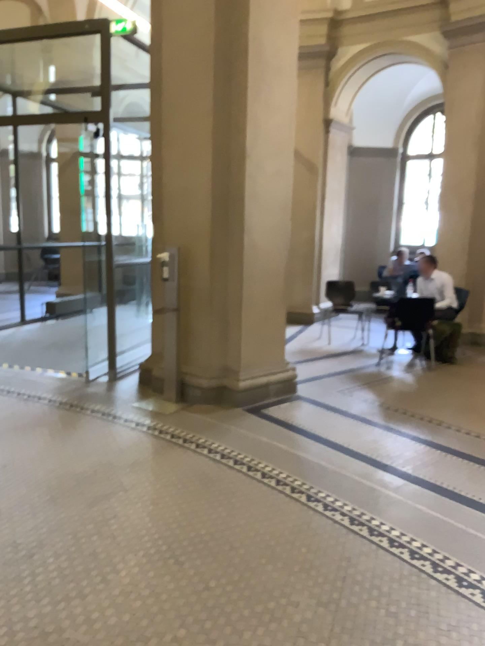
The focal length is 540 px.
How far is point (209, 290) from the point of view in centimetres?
466

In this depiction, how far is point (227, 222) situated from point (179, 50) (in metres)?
1.44

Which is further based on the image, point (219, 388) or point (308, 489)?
point (219, 388)

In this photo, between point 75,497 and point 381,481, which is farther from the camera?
point 381,481

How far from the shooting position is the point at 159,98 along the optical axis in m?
4.64

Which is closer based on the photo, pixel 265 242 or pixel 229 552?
pixel 229 552

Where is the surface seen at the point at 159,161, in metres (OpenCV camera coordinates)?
(-0.74, -1.40, 4.76)

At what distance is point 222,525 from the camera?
9.15 ft

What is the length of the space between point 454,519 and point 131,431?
225 centimetres

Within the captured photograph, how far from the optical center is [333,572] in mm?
2439

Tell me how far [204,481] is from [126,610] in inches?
44.5

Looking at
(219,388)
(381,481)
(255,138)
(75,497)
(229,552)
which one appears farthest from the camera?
(219,388)

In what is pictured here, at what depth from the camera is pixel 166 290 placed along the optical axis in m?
4.81

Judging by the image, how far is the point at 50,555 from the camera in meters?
2.51

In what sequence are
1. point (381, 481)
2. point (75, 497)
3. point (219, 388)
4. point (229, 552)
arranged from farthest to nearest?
point (219, 388) > point (381, 481) > point (75, 497) > point (229, 552)

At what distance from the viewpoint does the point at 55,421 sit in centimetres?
416

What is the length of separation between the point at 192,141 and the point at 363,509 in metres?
3.14

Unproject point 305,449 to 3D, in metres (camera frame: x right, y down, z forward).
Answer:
(0.43, 0.89, 3.78)

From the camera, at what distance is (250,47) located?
426cm

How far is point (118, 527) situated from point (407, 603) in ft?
4.59

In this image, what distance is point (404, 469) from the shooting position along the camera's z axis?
3.50 m

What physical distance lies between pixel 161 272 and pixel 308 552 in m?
2.93

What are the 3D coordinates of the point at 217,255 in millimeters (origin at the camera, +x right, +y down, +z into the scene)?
(-222, -559, 4590)
